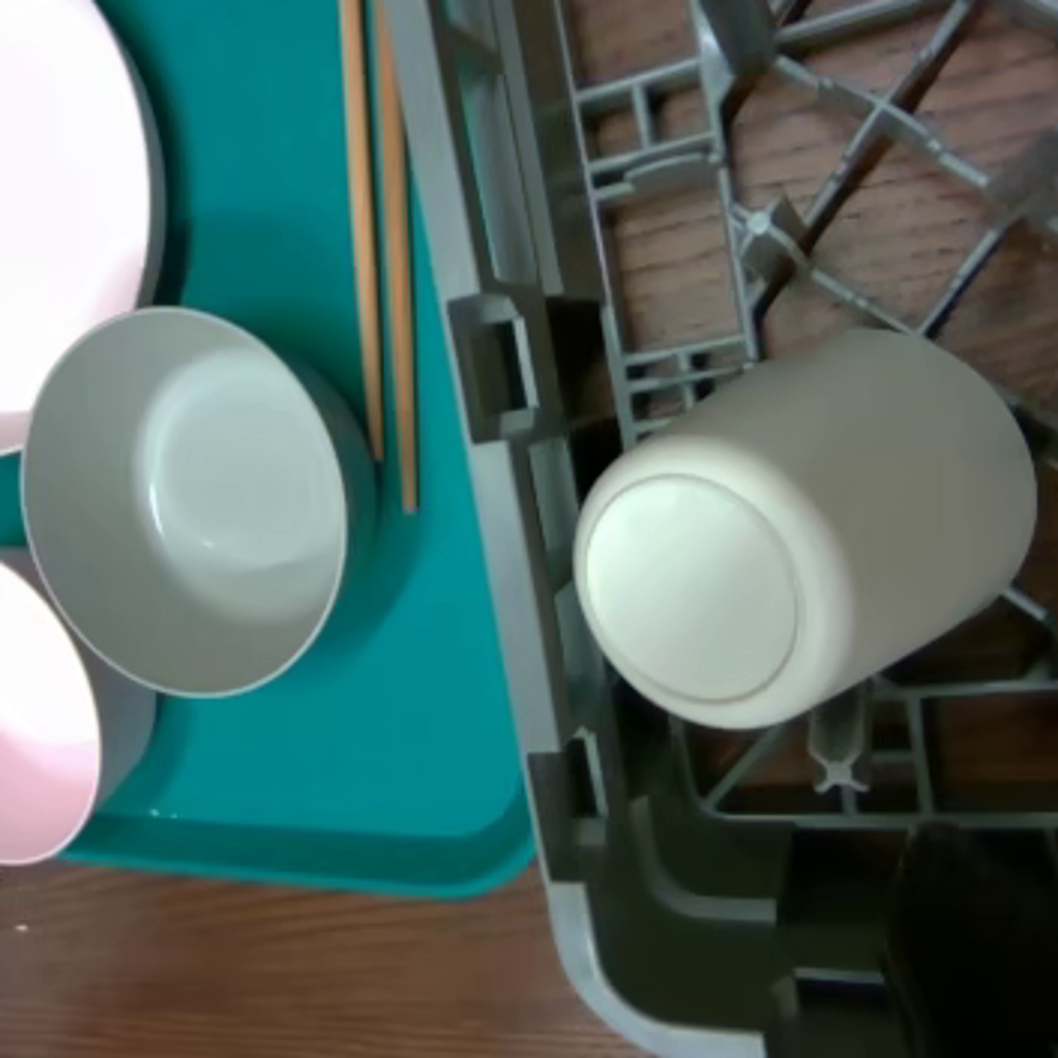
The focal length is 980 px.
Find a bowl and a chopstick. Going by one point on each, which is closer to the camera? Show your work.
Bowl: pixel (202, 490), depth ≈ 34.3 cm
Chopstick: pixel (394, 235), depth ≈ 29.8 cm
Depths: 29.8 < 34.3
Closer to the camera: chopstick
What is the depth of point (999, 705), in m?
0.252
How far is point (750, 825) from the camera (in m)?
0.269
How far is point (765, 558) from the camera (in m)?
0.167
